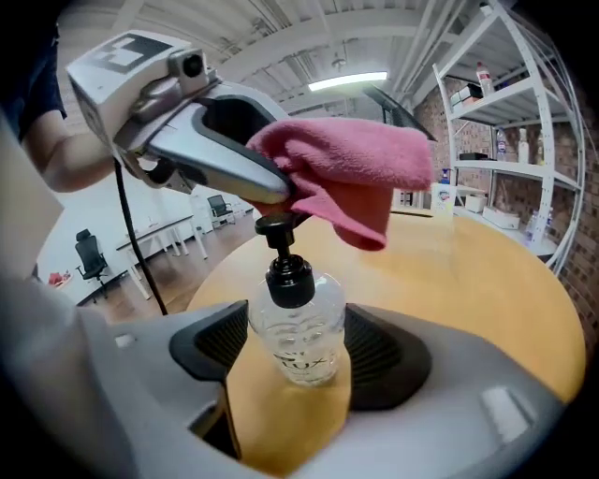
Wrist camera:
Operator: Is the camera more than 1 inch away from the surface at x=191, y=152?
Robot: yes
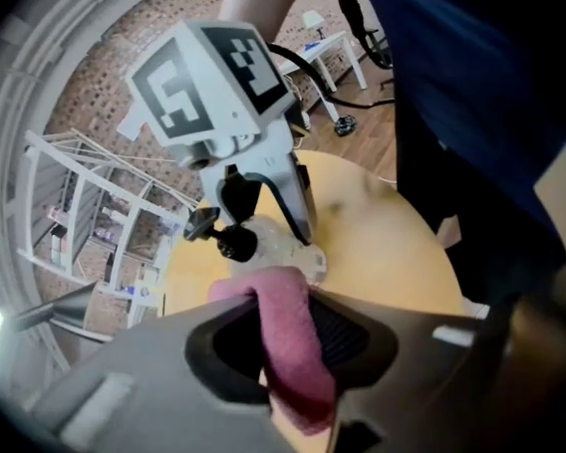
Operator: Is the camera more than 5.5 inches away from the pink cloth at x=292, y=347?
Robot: no
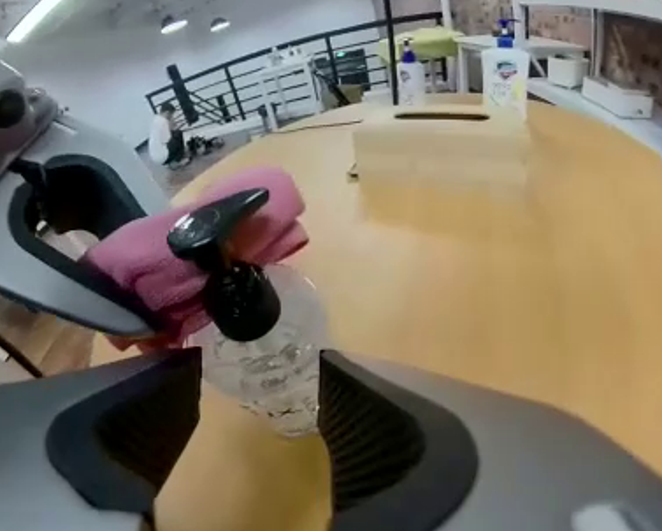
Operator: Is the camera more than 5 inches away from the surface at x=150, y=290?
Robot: no
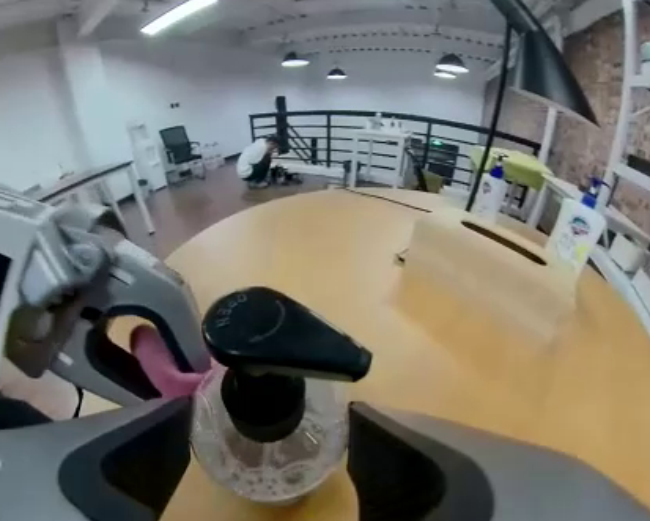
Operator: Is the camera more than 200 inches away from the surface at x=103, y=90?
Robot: no
